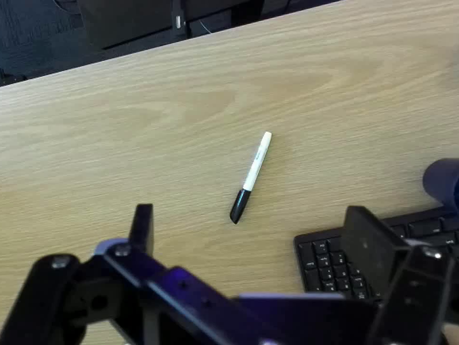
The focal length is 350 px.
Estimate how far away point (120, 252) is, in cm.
11.3
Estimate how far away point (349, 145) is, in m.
0.488
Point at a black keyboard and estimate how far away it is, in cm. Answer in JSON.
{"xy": [331, 274], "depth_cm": 50.2}
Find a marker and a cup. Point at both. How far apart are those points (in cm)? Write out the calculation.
Marker: at (252, 175), depth ≈ 50.3 cm
Cup: at (456, 176), depth ≈ 40.0 cm
Gap in the image plane ≈ 21.2 cm
Depth gap = 50.3 - 40.0 = 10.3 cm
Distance = √(gap in the image plane² + depth gap²) = √(21.2² + 10.3²) = 23.6 cm
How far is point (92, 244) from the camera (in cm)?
56.8
